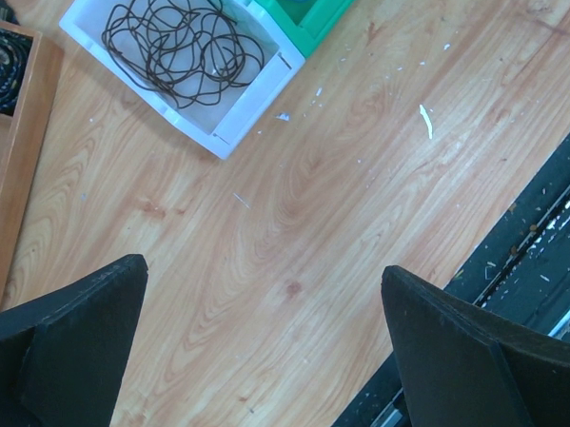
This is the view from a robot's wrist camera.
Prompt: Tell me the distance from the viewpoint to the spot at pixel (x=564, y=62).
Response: 387 millimeters

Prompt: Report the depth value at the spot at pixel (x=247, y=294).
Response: 424 millimeters

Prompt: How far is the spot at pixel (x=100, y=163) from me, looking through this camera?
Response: 432 millimeters

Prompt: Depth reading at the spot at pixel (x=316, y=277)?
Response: 417 millimeters

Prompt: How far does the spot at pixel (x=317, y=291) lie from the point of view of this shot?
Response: 418 millimeters

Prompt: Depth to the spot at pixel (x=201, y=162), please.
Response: 422 millimeters

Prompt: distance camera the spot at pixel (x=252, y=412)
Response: 430 millimeters

